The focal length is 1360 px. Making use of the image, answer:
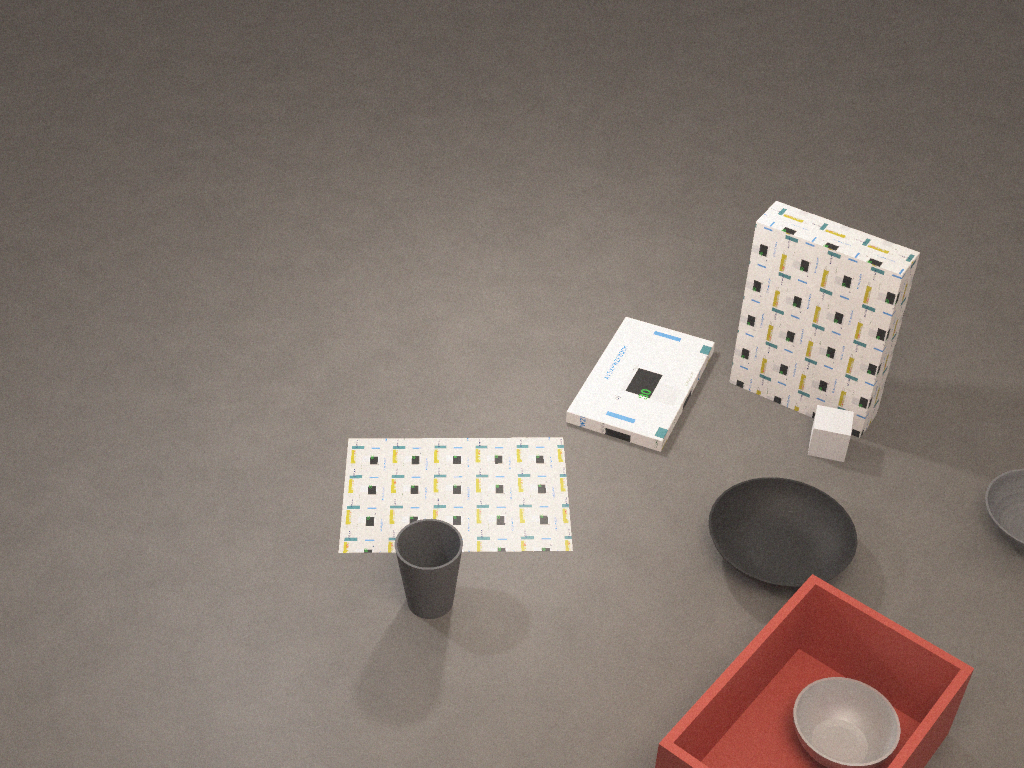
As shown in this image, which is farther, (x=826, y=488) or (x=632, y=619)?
(x=826, y=488)

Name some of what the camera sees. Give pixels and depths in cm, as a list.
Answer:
- box (641, 383): 194.4 cm
- bowl (782, 532): 175.6 cm

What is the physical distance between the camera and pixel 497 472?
1832 mm

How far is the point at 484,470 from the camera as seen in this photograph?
1.83 metres

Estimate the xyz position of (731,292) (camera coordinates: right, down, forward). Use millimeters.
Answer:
(347, -145, 2148)

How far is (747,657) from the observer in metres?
1.46

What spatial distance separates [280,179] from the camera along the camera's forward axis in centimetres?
236.6

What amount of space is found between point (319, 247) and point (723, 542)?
0.87 meters

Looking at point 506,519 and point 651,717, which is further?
point 506,519

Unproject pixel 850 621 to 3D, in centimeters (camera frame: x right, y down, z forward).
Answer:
(38.2, 26.8, 153.2)

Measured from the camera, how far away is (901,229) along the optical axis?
90.18 inches

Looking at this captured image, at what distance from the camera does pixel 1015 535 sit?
1760mm

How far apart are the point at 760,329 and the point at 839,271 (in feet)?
0.55

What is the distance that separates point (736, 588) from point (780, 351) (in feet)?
1.23

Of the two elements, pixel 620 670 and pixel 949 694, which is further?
pixel 620 670

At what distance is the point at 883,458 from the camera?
1.87 meters

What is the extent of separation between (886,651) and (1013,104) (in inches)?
58.68

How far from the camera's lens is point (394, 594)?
1.67 meters
